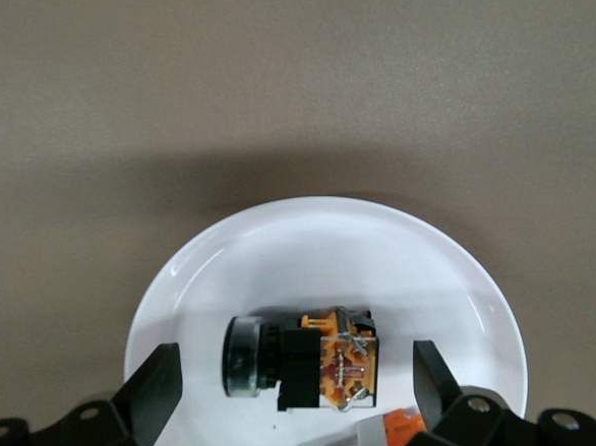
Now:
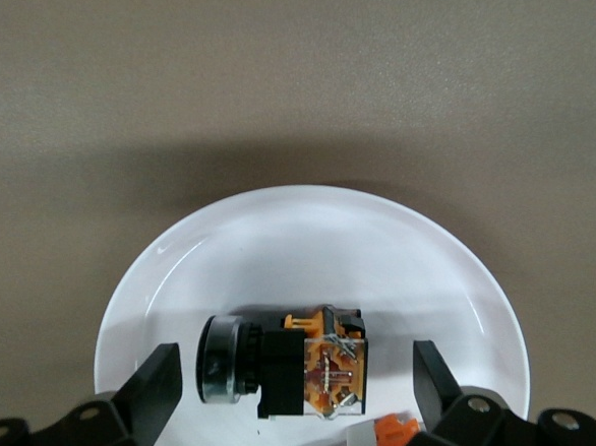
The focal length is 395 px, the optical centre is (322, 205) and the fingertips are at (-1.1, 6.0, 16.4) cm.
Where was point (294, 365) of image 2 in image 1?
[310, 361]
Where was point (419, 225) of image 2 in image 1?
[424, 232]
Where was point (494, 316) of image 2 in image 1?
[495, 317]
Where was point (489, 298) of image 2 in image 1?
[490, 300]
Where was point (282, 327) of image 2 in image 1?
[299, 327]
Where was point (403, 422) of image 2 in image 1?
[410, 416]
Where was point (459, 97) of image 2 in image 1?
[460, 115]
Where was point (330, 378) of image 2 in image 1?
[343, 373]
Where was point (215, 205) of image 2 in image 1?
[236, 216]
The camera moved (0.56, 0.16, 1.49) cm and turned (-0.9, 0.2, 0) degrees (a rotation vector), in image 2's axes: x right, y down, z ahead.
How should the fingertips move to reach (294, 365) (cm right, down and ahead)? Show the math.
Match in image 1: (310, 361)
Lens distortion: small
Corrected for the turn = (310, 361) rotated by (0.9, -0.2, 0) degrees = (309, 354)
Shift in x = 309 - 294 = 15 px
Pixels from centre = 309 - 322 = -13 px
Depth = (focal length × move right - pixels from centre × move ahead) / shift = (395 × 0.56 - (-13) × 1.49) / 15 = (221.2 - (-19.37)) / 15 = 240.57 / 15 = 16.0 cm
Right of the camera = (x - centre x) × depth / focal length = (294 - 322) × 16.0 / 395 = -1.1 cm
Down from the camera = (y - centre y) × depth / focal length = (365 - 205) × 16.0 / 395 = 6.5 cm
From the fingertips = (right, down, depth) - fingertips = (-1.1, 6.5, 16.0) - (-1.1, 6.0, 16.4) = (0.0, 0.5, -0.4) cm
Between the fingers? yes
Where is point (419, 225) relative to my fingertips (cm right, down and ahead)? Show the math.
Match in image 1: (424, 232)
Lens distortion: small
Corrected for the turn = (424, 232) rotated by (0.9, -0.2, 0) degrees = (422, 226)
Shift in x = 422 - 419 = 3 px, too small to triangulate
Depth ≈ 15.7 cm
Right of the camera = (x - centre x) × depth / focal length = (419 - 322) × 15.7 / 395 = 3.9 cm
Down from the camera = (y - centre y) × depth / focal length = (225 - 205) × 15.7 / 395 = 0.8 cm
From the fingertips = (right, down, depth) - fingertips = (3.9, 0.8, 15.7) - (-1.1, 6.0, 16.4) = (5.0, -5.2, -0.7) cm
Between the fingers? no
